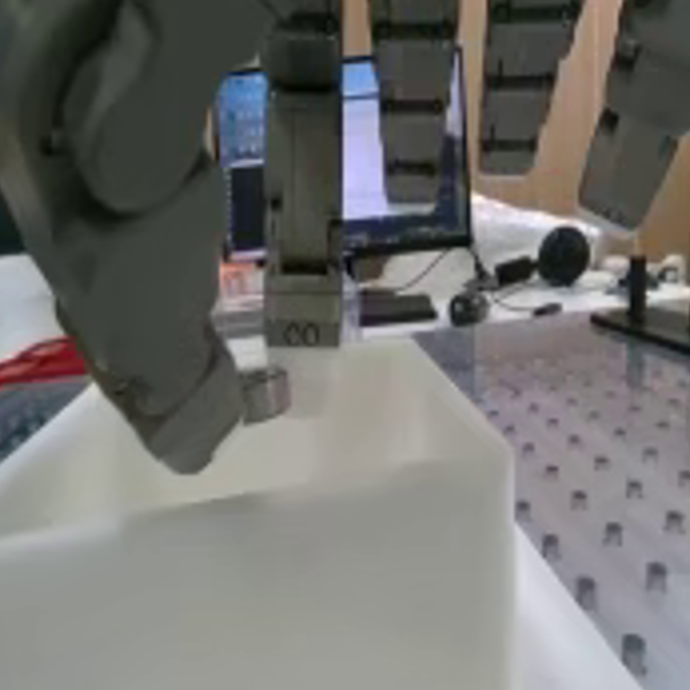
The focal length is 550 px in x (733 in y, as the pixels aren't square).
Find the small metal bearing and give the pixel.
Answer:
(269, 392)

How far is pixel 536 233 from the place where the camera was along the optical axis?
49.46 inches

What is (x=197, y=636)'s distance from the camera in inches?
4.09

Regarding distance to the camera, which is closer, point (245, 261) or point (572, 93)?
point (245, 261)

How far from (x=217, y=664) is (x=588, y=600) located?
0.375ft

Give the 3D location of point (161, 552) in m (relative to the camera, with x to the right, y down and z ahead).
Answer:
(-0.033, 0.029, 0.101)

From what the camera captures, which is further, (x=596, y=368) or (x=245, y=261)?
(x=245, y=261)

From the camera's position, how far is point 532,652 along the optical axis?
0.141m

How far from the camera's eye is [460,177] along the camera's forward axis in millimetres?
1150

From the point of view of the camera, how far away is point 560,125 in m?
2.718

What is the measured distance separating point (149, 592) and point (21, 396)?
0.438 metres

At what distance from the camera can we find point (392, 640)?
0.108m

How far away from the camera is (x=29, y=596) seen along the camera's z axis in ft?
0.325

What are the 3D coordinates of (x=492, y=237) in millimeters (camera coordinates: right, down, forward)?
(338, -185, 1235)

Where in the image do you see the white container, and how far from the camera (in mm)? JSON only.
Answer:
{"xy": [225, 612], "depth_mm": 104}

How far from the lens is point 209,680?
0.345 feet

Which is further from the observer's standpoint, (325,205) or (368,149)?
(368,149)

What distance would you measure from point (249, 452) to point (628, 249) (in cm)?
315.4

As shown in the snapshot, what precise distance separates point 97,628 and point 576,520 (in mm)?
166
